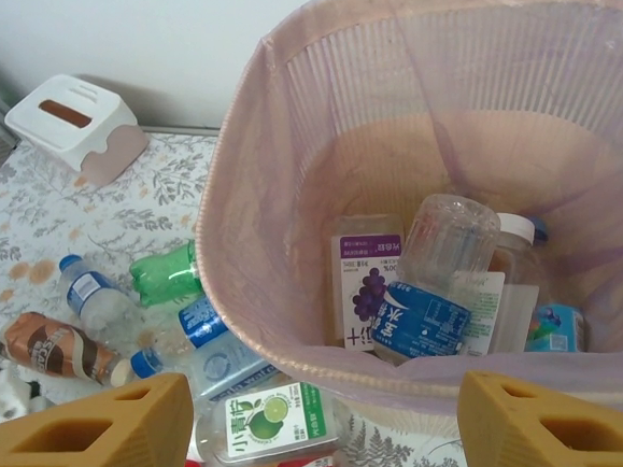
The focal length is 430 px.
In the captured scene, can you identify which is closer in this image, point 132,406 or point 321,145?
point 132,406

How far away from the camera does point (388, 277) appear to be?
35.6 cm

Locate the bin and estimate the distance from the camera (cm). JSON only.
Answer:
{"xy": [301, 361], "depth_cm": 15.0}

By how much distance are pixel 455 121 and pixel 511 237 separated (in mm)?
104

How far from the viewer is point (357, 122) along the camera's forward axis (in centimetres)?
33.9

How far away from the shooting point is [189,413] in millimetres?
94

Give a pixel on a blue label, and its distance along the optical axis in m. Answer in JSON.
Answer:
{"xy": [424, 319], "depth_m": 0.287}

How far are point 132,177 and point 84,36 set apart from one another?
22.1 cm

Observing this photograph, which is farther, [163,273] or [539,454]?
[163,273]

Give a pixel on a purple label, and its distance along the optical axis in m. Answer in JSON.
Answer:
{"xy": [367, 264], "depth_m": 0.354}

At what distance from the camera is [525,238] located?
0.333 m

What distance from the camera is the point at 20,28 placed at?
2.228 ft

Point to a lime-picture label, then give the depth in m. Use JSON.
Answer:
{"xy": [259, 425], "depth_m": 0.390}

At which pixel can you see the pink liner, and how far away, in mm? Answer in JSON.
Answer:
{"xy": [301, 143], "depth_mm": 302}

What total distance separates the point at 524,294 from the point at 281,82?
0.233 metres

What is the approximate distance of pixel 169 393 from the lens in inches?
3.24

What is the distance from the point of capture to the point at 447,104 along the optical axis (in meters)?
0.332

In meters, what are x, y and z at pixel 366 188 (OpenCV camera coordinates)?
(0.052, -0.042, 0.397)

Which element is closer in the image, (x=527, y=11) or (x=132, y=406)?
(x=132, y=406)

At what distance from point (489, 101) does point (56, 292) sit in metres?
0.579

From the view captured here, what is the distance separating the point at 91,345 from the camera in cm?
47.9

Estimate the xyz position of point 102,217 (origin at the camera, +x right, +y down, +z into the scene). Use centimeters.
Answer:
(-31.2, -2.3, 63.9)
